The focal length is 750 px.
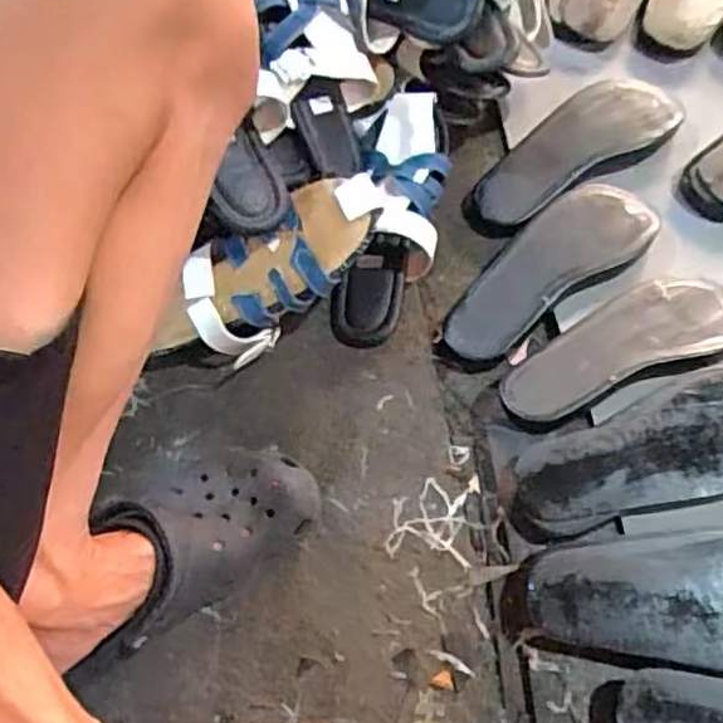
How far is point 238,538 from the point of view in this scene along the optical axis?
0.56m

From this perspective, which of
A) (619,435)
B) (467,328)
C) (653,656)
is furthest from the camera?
(467,328)

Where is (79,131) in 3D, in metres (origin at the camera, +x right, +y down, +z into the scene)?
(-0.127, -0.104, 0.367)

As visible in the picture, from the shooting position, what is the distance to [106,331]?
41.8 cm

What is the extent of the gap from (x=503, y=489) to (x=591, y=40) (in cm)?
50.8

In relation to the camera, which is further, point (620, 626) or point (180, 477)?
point (180, 477)

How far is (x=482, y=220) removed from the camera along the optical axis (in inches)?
28.49

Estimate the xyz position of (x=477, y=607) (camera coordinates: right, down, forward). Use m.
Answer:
(0.089, 0.187, 0.550)

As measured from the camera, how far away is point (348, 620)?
0.56m

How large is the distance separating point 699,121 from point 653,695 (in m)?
0.55

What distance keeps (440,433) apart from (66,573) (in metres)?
0.30

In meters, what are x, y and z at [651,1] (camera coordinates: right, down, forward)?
(0.310, -0.376, 0.800)

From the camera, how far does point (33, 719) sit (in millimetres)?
394

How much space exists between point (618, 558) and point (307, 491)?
236mm

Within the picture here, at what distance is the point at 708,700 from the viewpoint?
47.1 centimetres

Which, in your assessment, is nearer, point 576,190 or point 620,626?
point 620,626

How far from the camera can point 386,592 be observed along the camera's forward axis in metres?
0.57

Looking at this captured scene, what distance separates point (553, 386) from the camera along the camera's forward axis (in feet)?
1.95

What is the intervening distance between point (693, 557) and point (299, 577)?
29.5 cm

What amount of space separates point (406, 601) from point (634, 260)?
0.36m

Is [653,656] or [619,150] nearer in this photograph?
[653,656]

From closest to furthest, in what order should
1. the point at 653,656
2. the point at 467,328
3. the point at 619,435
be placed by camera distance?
the point at 653,656 < the point at 619,435 < the point at 467,328

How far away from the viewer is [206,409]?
66.4 centimetres
